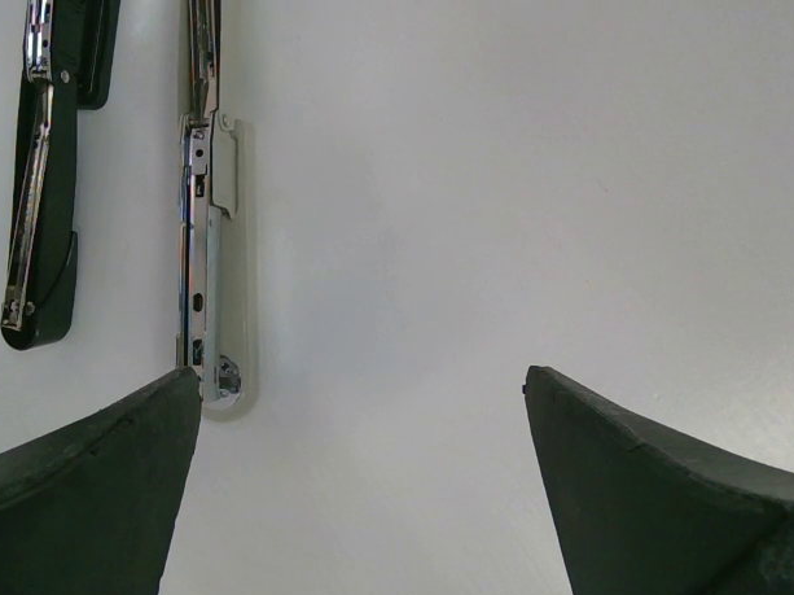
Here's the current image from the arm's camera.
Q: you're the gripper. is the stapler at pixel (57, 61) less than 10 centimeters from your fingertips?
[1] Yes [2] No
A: [2]
